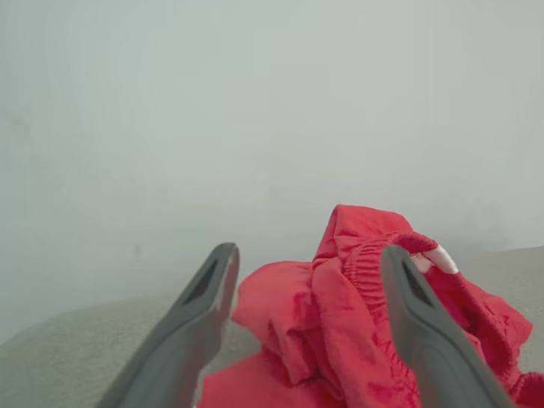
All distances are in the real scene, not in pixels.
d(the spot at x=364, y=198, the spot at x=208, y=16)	15.4 inches.
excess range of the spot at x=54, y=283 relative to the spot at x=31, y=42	4.8 inches.
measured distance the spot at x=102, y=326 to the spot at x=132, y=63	12.5 inches.
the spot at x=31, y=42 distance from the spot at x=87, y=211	8.2 inches.
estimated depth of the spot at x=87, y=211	20.6 inches.
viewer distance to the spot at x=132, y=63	18.5 inches.
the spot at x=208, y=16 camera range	18.7 inches.
